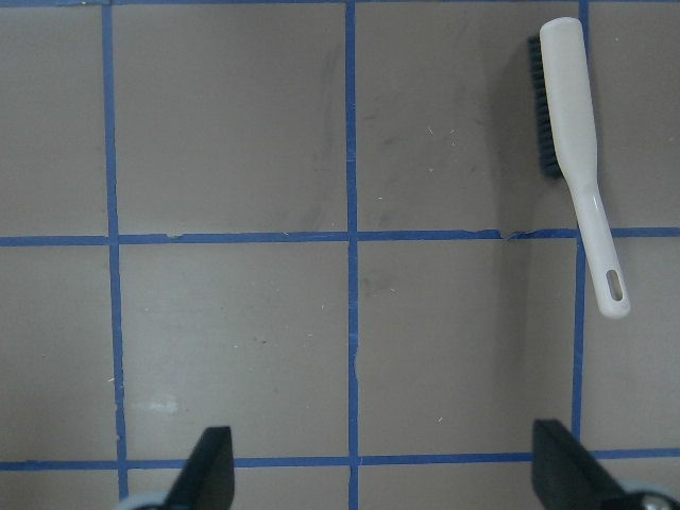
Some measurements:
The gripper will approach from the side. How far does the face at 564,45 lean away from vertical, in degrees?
86

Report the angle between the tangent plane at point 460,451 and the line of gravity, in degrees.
90

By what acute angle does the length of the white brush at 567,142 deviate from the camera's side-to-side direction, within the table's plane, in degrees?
80

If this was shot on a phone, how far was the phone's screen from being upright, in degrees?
85

